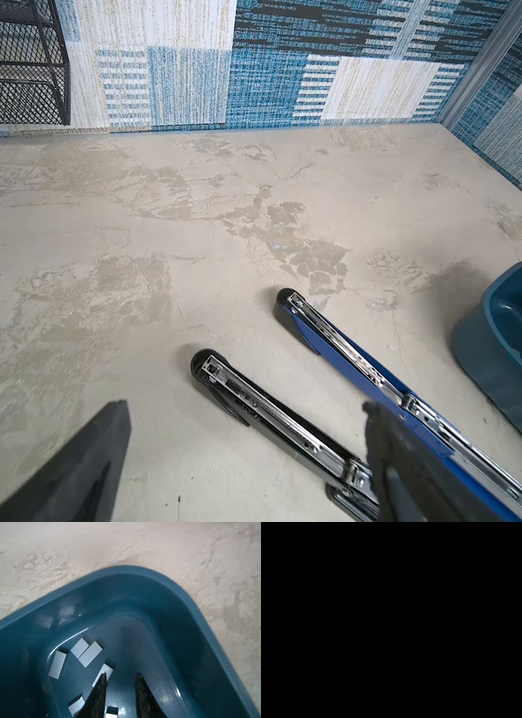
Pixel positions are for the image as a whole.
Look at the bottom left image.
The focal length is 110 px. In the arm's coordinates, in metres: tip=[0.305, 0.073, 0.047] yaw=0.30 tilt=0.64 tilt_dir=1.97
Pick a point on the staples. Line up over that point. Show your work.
Staples: at (90, 654)
Spot straight below the gripper: (121, 672)
Gap right in the image ≈ -0.034 m
Gap up in the image ≈ 0.018 m
Image right, in the arm's axes = (cos(yaw), sin(yaw)) = (cos(0.30), sin(0.30)) = (0.955, 0.296)
Image up, in the arm's axes = (-sin(yaw), cos(yaw)) = (-0.296, 0.955)
Move = gap right × image right + gap up × image up = -0.034 × (0.955, 0.296) + 0.018 × (-0.296, 0.955) = (-0.038, 0.007) m
Goal = tip + move = (0.305, 0.073) + (-0.038, 0.007) = (0.267, 0.080) m
Length of the move = √((-0.038)² + 0.007²) = 0.039 m
Lined up before moving (within 0.02 m)? 0.039 ≥ 0.02, so no
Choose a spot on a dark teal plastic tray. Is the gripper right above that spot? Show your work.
Dark teal plastic tray: at (135, 570)
Spot straight below the gripper: (121, 672)
Gap right in the image ≈ 0.013 m
Gap up in the image ≈ 0.075 m
Image right, in the arm's axes = (cos(yaw), sin(yaw)) = (cos(0.30), sin(0.30)) = (0.955, 0.296)
Image up, in the arm's axes = (-sin(yaw), cos(yaw)) = (-0.296, 0.955)
Move = gap right × image right + gap up × image up = 0.013 × (0.955, 0.296) + 0.075 × (-0.296, 0.955) = (-0.010, 0.075) m
Goal = tip + move = (0.305, 0.073) + (-0.010, 0.075) = (0.295, 0.148) m
Length of the move = √((-0.010)² + 0.075²) = 0.076 m
Lined up (within 0.02 m)? 0.076 ≥ 0.02, so no
